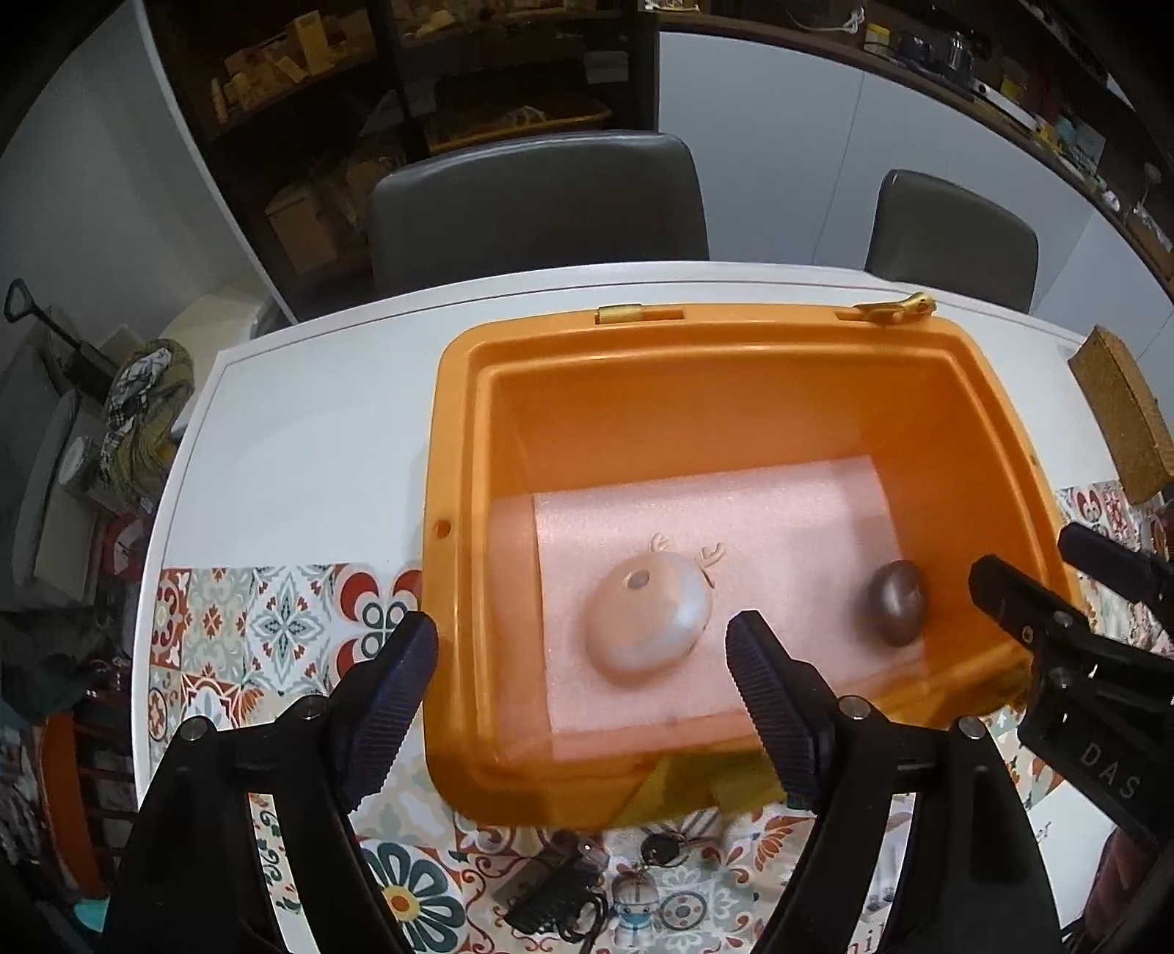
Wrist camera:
teleop here, will the pale round deer-shaped gadget at (650, 621) fit between the pads at 6cm open?
No
Now find how far the patterned tile-print mat at (257, 624) is from the pale round deer-shaped gadget at (650, 621). [cm] Just the number.
30.0
Which of the patterned tile-print mat at (257, 624) and the orange plastic bin at (456, 455) is the camera farther from?
patterned tile-print mat
Is the pale round deer-shaped gadget at (650, 621) nearer to the camera than the pink foam sheet at (734, 514), or the other way round?
pale round deer-shaped gadget
